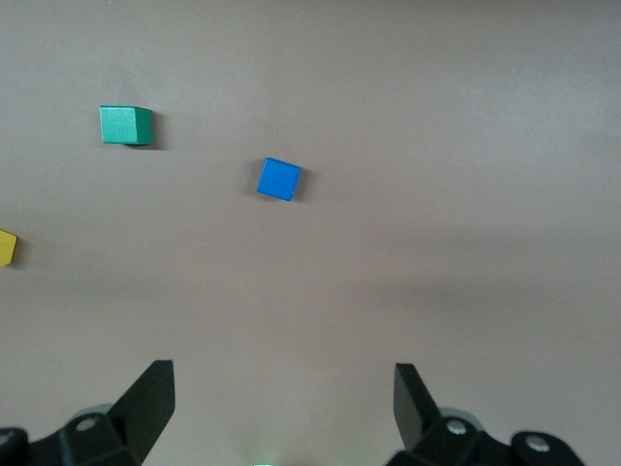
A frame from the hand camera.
<question>What depth would a depth sensor at the camera report for the point at (453,74) in millimeters? Answer in a sentence.</question>
<answer>It's 537 millimeters away.</answer>
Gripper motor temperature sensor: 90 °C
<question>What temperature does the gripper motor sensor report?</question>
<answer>It reports 90 °C.</answer>
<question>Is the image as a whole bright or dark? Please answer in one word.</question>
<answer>Bright</answer>
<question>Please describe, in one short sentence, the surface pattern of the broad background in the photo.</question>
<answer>The background is a mostly plain, greyish surface with faint, soft smudges of shade.</answer>
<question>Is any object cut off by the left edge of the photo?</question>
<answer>Yes, one is.</answer>
<question>Do you think the green block at (125,125) or the point at (196,395) is closer to the camera? Answer in a sentence.</question>
<answer>The green block at (125,125) is closest.</answer>
